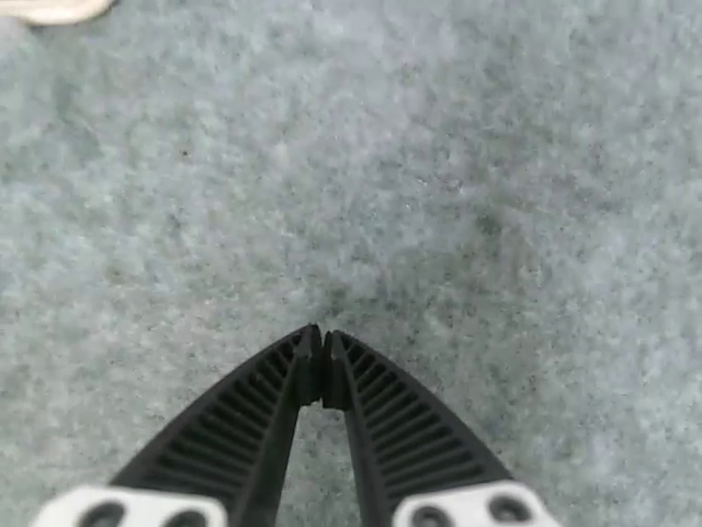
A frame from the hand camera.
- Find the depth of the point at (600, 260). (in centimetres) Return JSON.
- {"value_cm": 15.8}
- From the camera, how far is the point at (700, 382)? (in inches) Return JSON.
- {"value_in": 6.1}
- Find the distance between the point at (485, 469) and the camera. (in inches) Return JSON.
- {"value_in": 3.2}
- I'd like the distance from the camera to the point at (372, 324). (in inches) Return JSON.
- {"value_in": 5.9}
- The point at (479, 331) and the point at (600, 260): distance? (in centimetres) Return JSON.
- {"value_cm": 4.5}
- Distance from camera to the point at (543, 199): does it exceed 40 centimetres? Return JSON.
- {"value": false}
